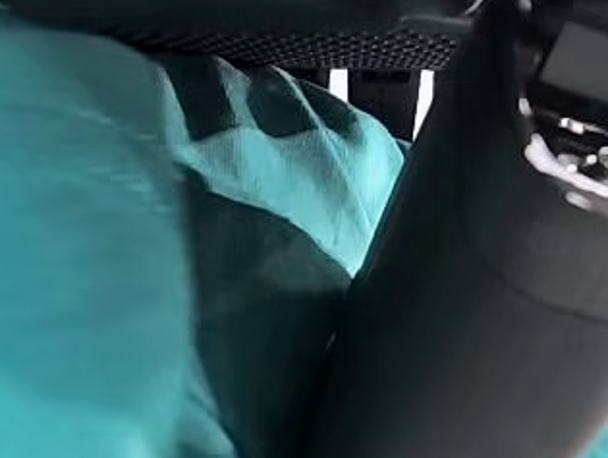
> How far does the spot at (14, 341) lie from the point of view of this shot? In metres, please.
0.070
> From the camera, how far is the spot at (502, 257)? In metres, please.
0.064
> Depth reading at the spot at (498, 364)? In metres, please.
0.071
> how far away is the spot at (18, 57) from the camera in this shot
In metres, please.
0.080
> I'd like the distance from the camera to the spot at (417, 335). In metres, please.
0.075
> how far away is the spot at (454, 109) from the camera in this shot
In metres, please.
0.066
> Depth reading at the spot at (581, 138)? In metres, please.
0.063
